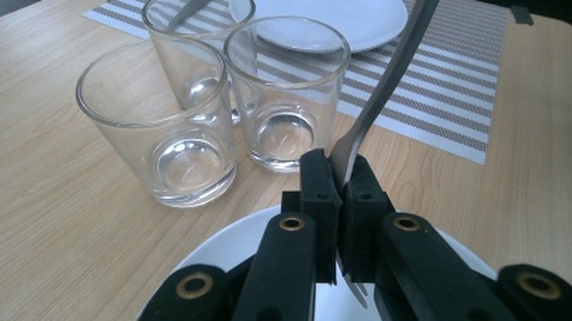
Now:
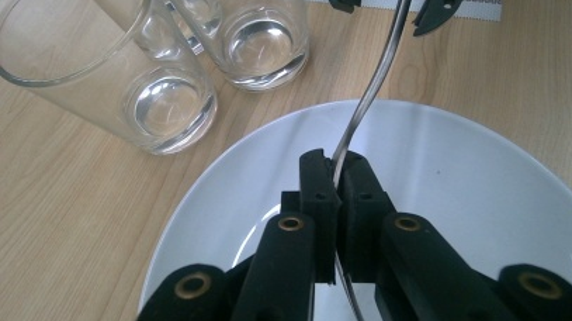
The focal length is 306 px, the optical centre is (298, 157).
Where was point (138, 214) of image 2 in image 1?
[130, 260]
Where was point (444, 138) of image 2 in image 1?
hidden
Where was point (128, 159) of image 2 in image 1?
[136, 203]
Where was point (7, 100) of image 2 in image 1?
[36, 120]
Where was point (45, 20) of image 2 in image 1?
[124, 72]
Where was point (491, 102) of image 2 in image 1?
[474, 230]
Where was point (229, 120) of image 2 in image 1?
[243, 191]
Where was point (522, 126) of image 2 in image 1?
[499, 258]
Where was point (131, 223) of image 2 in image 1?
[120, 267]
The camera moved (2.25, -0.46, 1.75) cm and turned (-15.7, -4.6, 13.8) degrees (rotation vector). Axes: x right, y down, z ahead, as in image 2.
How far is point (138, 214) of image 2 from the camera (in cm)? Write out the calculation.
In image 1: (130, 260)
Lens distortion: small
Corrected for the turn = (130, 260) rotated by (15.7, 4.6, -13.8) degrees = (187, 201)
Shift in x = 187 - 138 = 49 px
Pixels from centre = 187 - 298 = -111 px
Depth = (focal length · move right - pixels from centre · move ahead) / shift = (306 · 2.25 - (-111) · 1.75) / 49 = (688.5 - (-194.25)) / 49 = 882.75 / 49 = 18.0 cm
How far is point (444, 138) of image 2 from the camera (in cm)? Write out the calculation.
In image 1: hidden, so can't triangulate
Estimated depth ≈ 15.0 cm
